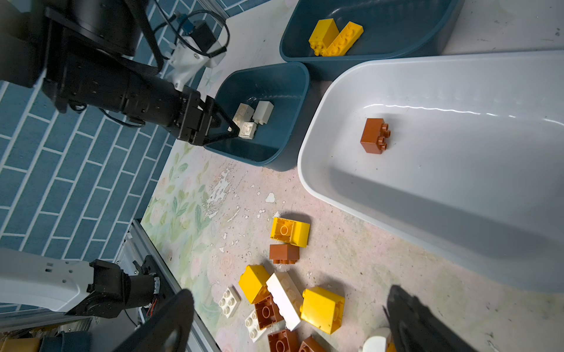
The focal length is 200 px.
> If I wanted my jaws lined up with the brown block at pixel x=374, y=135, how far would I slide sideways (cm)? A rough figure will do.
11 cm right
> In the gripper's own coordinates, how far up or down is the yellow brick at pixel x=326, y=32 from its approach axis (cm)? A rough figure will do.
15 cm up
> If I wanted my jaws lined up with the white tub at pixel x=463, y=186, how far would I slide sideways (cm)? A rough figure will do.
18 cm right
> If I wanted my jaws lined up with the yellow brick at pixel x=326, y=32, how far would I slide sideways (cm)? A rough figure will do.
7 cm right
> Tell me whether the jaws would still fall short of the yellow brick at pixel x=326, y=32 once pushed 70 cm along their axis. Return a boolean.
False
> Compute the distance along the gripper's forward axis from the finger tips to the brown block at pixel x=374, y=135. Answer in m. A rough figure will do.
0.18 m
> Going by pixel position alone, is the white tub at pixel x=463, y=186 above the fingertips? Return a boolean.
True
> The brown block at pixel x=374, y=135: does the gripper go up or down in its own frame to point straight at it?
Up
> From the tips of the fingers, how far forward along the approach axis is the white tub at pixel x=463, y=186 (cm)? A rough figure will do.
12 cm
